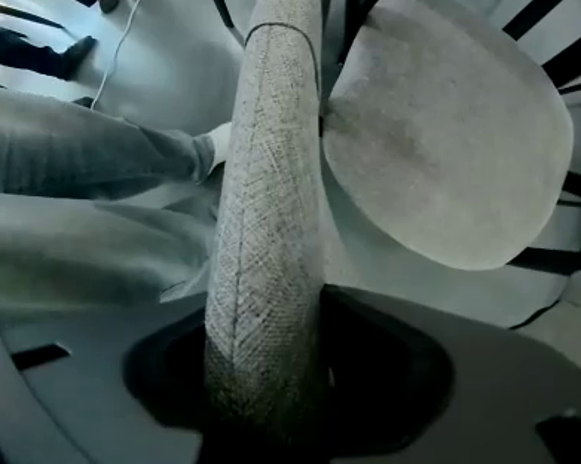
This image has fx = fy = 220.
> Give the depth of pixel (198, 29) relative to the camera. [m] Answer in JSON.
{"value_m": 0.571}
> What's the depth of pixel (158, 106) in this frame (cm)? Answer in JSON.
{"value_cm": 66.6}
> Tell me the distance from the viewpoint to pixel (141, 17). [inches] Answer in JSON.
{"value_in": 22.3}
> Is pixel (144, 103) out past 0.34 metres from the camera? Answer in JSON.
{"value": true}
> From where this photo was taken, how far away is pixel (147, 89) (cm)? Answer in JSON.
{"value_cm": 65.3}
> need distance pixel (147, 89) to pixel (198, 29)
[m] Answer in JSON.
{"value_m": 0.306}
